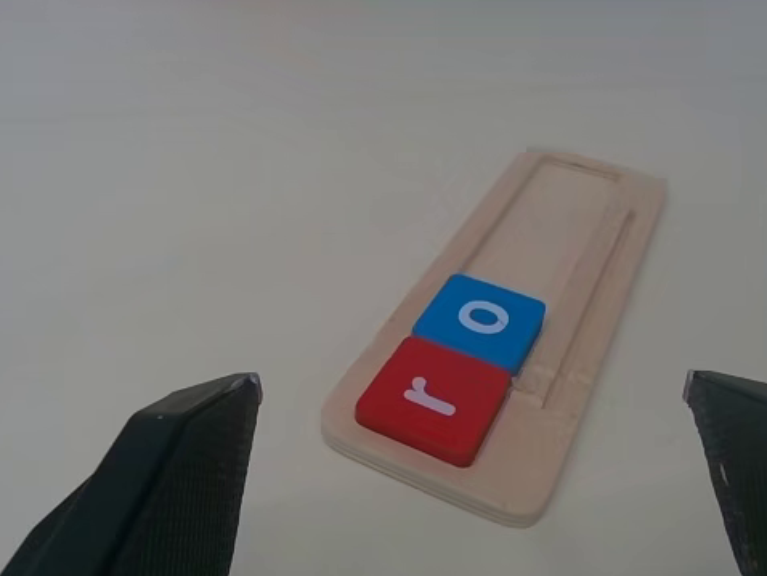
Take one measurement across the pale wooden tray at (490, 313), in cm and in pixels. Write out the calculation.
True span ≈ 6.3 cm
Opposite edges: (417, 283), (601, 360)
Apparent span = √((601 − 417)² + (360 − 283)²) = 199 px
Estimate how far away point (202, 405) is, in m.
0.082
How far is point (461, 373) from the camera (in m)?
0.168
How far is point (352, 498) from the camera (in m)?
0.154
